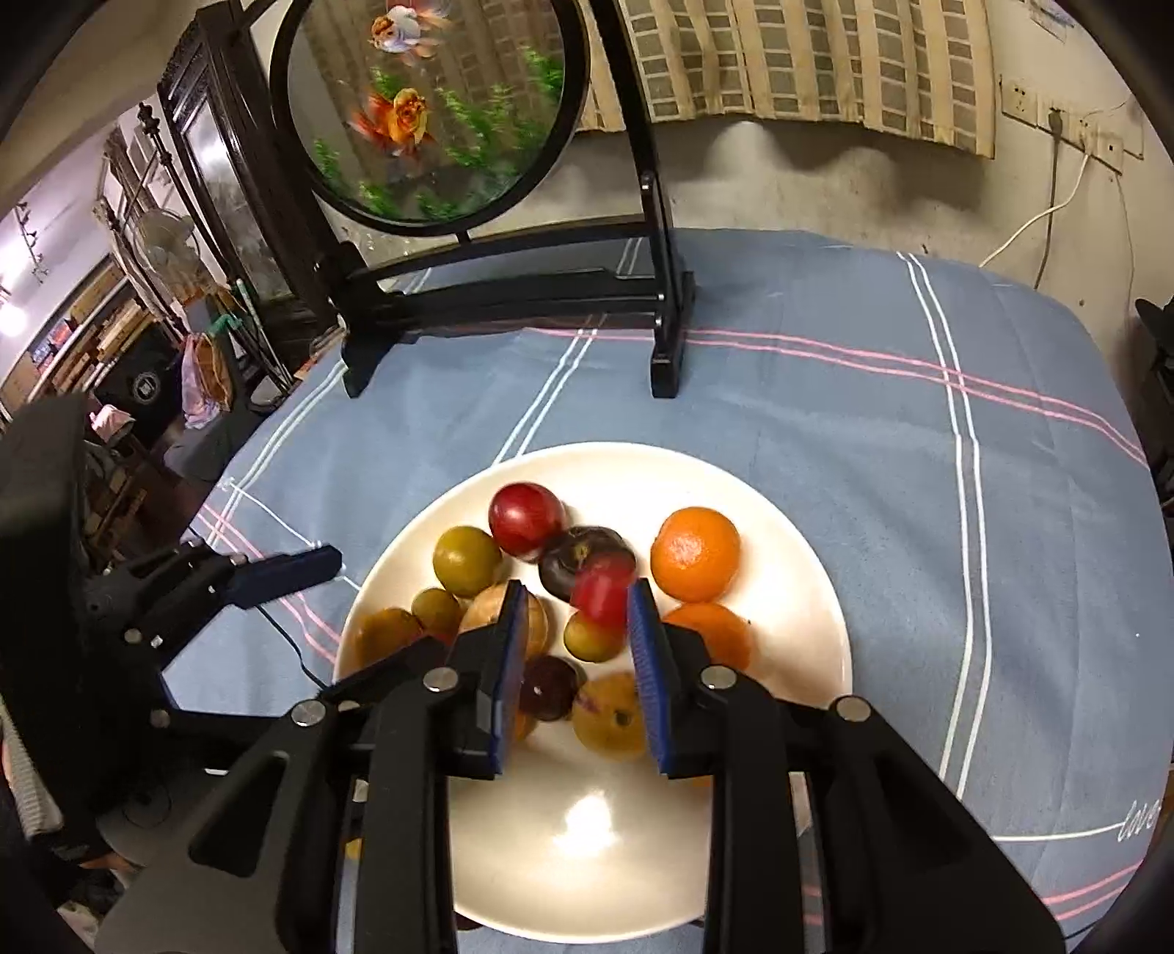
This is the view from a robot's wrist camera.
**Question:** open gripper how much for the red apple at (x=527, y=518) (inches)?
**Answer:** 1.5 inches

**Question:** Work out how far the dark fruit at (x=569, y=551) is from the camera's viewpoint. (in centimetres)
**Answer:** 22.5 centimetres

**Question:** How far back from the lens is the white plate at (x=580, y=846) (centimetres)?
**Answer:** 15.4 centimetres

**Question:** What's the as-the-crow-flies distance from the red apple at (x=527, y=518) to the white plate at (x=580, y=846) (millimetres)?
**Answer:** 166 millimetres

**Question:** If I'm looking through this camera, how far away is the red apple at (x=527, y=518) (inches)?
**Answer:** 9.0 inches

